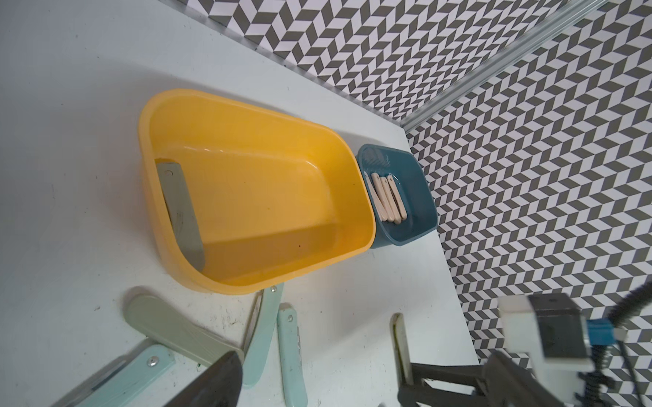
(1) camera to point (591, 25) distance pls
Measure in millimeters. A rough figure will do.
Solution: roughly 488 mm
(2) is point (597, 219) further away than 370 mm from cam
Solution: yes
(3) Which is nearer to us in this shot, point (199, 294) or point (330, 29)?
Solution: point (199, 294)
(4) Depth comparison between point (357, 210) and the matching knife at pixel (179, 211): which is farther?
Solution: point (357, 210)
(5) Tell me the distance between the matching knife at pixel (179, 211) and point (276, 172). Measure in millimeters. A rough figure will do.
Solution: roughly 133 mm
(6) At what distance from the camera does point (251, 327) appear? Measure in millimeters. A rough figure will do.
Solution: roughly 253 mm
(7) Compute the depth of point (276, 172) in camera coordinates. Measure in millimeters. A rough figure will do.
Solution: roughly 344 mm
